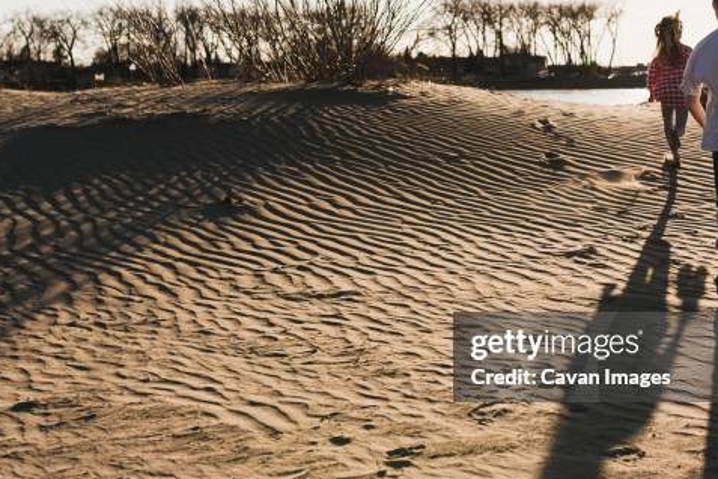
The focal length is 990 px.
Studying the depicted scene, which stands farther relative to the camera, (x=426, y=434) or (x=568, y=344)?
(x=568, y=344)

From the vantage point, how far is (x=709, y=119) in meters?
5.94

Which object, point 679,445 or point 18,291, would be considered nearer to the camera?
point 679,445

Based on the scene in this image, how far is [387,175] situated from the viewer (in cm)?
1035

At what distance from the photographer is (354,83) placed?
14.7m

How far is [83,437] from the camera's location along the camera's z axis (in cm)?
427

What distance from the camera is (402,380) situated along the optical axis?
486 cm

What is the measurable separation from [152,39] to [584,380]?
15.3m

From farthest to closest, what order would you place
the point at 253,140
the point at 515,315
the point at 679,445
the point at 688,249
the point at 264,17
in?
the point at 264,17 > the point at 253,140 > the point at 688,249 > the point at 515,315 > the point at 679,445

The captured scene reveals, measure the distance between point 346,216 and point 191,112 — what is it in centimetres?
451

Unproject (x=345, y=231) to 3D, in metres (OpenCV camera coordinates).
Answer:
(-0.11, -0.07, 8.36)

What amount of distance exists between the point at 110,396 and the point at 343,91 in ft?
31.7

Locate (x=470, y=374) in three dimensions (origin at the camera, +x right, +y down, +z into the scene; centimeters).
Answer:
(56, 68, 495)

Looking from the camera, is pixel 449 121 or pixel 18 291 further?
pixel 449 121

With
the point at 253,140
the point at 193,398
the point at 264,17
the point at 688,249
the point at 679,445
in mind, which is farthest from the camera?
the point at 264,17

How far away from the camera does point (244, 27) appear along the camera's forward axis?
16.6 metres

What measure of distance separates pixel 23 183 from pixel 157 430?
20.5 ft

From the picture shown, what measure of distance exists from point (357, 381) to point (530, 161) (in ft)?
22.2

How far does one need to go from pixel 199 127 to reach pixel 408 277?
5734 millimetres

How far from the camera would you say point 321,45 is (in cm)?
1552

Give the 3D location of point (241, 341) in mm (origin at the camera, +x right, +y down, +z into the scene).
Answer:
(-667, 577, 5605)

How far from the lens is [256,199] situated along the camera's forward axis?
9.27 m

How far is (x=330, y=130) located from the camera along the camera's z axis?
11.9 m
